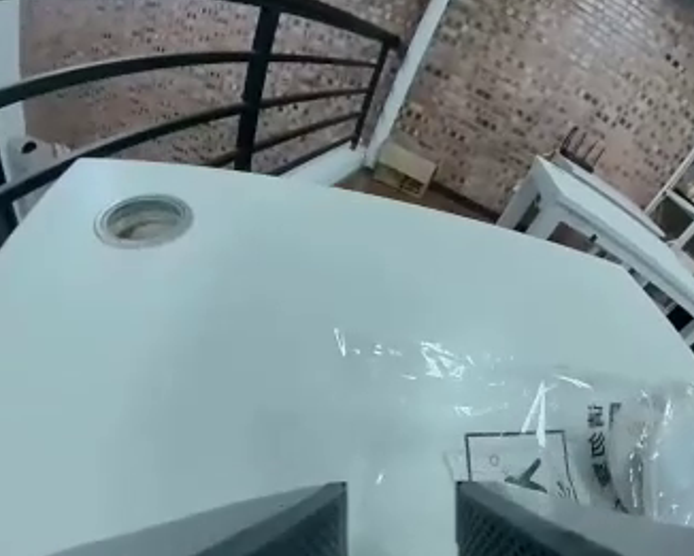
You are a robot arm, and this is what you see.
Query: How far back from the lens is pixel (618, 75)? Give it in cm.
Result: 163.4 cm
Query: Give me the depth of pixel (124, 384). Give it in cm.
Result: 12.9 cm
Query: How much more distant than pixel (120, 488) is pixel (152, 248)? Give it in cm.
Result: 10.2 cm
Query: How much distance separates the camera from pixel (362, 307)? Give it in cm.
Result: 20.8 cm
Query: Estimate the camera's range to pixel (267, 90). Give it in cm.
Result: 260.7 cm
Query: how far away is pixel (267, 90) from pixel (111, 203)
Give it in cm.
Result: 287.5 cm
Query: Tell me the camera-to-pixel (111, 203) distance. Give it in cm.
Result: 22.1 cm
